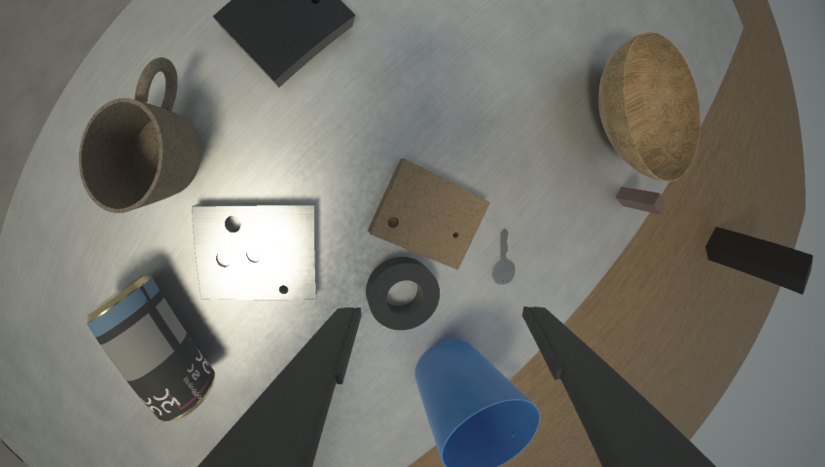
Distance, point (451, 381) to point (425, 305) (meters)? 0.07
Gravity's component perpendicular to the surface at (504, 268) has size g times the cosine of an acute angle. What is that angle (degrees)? 0
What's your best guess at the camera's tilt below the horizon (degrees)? 70
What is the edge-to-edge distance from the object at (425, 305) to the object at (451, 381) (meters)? 0.04
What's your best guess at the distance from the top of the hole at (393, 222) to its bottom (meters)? 0.01
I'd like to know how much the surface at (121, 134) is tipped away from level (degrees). 88
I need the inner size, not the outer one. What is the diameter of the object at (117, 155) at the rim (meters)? 0.07
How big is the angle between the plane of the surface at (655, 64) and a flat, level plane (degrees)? 60
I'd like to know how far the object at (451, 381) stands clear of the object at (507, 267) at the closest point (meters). 0.07
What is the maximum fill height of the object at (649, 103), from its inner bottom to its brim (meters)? 0.06
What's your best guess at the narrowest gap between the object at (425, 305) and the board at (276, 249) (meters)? 0.04
